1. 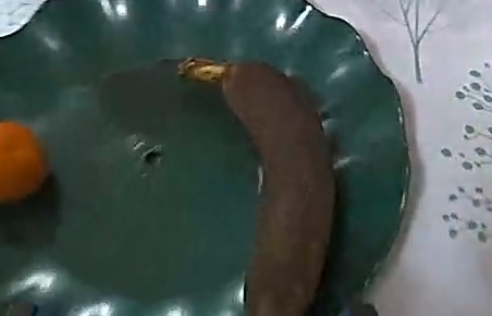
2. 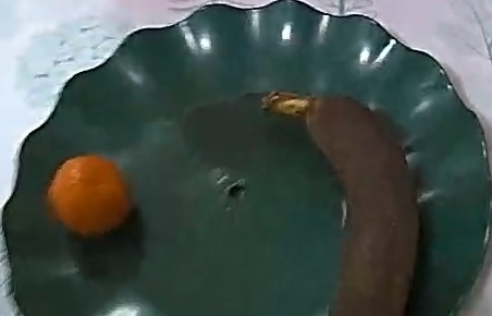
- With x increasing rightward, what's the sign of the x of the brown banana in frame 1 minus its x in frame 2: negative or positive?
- negative
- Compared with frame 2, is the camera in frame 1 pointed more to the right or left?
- right
